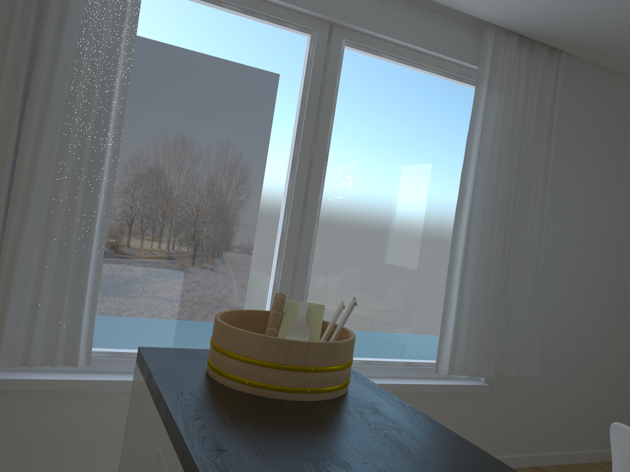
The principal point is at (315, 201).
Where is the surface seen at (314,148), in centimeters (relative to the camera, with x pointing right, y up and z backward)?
(-1, 29, -296)

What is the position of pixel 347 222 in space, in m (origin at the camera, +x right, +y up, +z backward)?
(0.18, -0.12, -3.07)

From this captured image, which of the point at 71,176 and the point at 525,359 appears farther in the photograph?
the point at 525,359

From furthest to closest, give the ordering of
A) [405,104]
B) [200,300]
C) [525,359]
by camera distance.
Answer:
[525,359]
[405,104]
[200,300]

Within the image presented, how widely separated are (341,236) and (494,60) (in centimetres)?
145

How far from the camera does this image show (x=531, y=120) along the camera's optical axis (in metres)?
3.44

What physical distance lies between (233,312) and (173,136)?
1365 millimetres

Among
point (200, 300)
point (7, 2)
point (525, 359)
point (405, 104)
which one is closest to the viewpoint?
point (7, 2)

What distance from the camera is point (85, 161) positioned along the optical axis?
7.59 ft

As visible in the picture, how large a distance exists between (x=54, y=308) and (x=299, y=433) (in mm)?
1593

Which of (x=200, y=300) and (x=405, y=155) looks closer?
(x=200, y=300)

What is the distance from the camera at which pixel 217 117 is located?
2.74 metres

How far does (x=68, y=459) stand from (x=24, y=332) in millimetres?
638

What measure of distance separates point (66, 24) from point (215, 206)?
3.43 ft

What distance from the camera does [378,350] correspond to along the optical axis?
317 centimetres

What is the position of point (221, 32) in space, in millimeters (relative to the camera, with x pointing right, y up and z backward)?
(-472, 853, -2740)

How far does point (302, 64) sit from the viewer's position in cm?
293

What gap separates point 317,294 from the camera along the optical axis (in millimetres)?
3000

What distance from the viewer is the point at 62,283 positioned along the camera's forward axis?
2.27 m

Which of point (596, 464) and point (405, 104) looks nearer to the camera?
point (405, 104)

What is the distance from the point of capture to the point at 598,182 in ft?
12.5

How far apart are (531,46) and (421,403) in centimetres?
232

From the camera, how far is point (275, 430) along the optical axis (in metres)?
1.06
